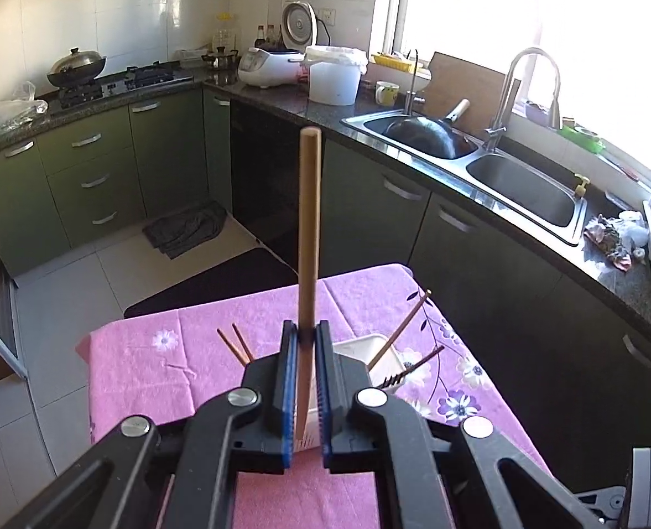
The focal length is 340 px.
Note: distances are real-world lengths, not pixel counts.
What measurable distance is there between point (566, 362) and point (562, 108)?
92.6cm

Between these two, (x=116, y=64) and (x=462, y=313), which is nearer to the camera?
(x=462, y=313)

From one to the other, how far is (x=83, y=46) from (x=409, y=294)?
204.0cm

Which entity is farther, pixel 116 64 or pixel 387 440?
pixel 116 64

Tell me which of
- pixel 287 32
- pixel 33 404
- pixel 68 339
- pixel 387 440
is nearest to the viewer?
pixel 387 440

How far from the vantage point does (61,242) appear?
4.468 ft

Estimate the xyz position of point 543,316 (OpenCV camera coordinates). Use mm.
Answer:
(556, 138, 729)

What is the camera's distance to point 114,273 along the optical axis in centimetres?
148.0

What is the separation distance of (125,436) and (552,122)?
110.8cm

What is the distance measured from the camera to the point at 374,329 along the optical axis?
552mm

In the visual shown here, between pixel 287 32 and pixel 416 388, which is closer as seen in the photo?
pixel 416 388

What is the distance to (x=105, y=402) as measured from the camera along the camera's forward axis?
38.0 centimetres

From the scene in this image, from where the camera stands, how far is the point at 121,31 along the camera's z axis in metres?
1.346

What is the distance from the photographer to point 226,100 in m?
1.369

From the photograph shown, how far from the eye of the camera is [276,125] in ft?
3.911

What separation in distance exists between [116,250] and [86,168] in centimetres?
50.7

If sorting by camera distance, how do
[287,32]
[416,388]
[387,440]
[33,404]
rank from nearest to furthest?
[387,440] → [416,388] → [33,404] → [287,32]

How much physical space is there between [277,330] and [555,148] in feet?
3.787

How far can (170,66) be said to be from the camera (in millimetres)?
1593

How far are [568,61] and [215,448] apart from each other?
147.2 cm

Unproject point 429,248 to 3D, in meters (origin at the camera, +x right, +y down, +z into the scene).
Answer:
(0.296, -0.043, 0.937)

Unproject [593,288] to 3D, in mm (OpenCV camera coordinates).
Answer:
(616, 62, 599)

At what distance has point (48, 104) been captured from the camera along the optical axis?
1126mm
